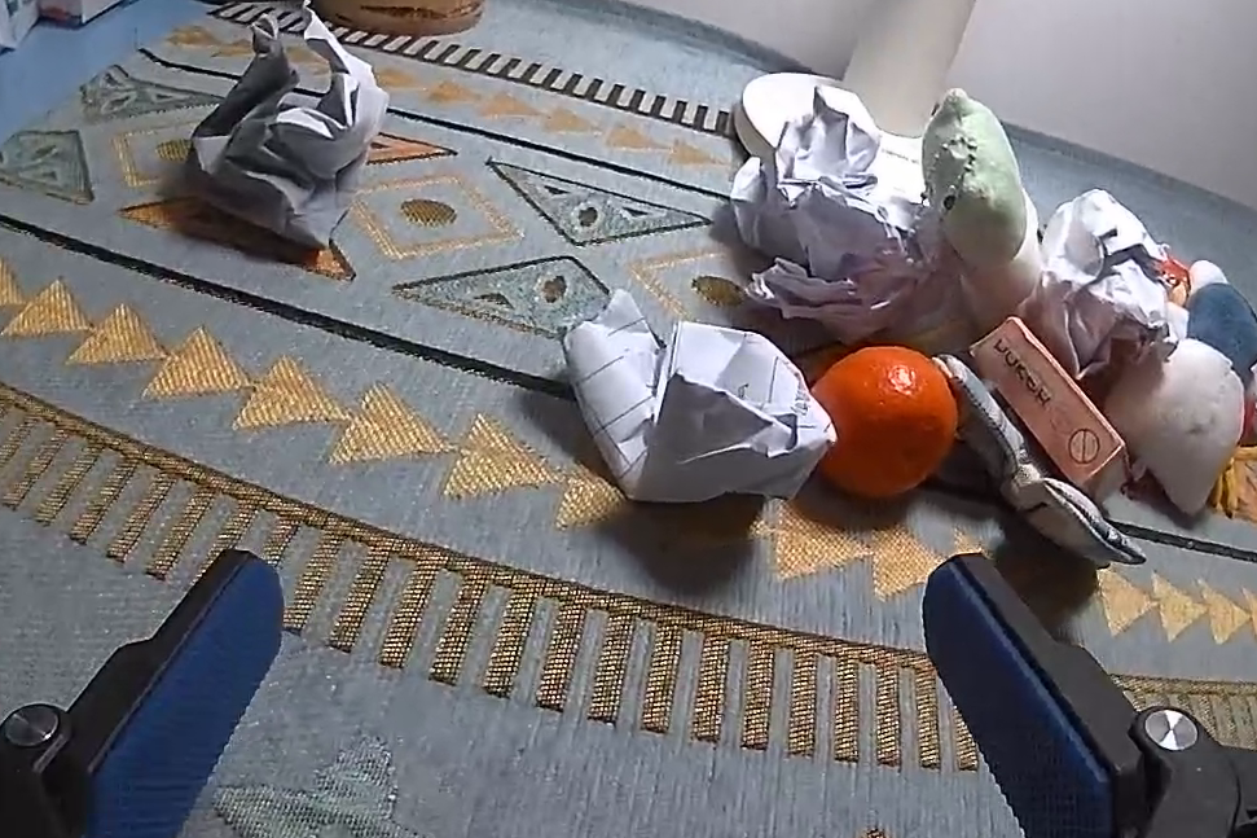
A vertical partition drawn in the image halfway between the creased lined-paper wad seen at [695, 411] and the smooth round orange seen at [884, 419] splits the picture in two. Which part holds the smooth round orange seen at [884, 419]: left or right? right
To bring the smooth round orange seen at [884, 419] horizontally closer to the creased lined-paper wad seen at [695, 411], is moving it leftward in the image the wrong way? no
